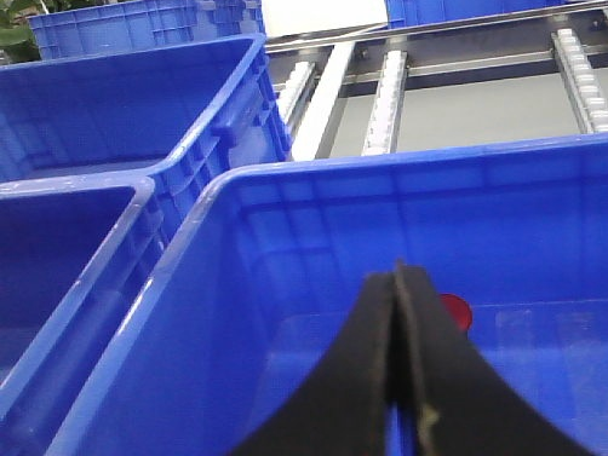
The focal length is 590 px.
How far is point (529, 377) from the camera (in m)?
0.46
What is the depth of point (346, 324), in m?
0.09
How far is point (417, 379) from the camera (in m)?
0.08
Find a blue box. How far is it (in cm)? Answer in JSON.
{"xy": [138, 26], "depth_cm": 154.5}
